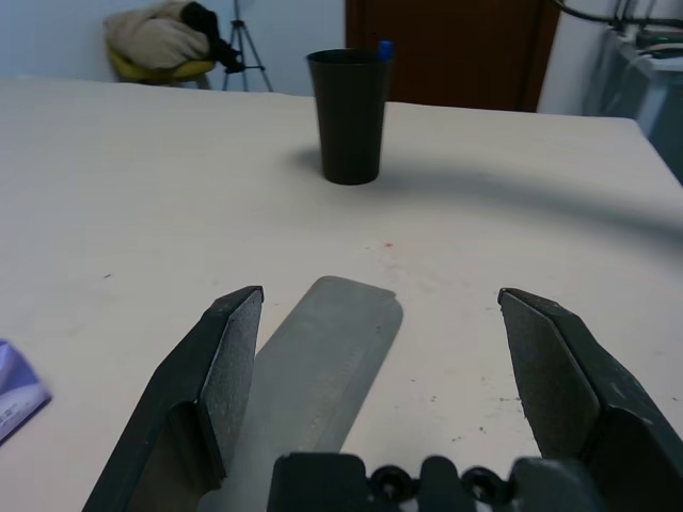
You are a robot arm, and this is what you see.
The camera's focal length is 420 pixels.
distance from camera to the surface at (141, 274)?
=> 300 millimetres
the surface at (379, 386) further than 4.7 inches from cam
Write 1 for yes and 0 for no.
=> 1
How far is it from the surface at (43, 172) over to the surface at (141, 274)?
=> 272 millimetres
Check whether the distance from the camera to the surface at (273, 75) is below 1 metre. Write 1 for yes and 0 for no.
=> 0
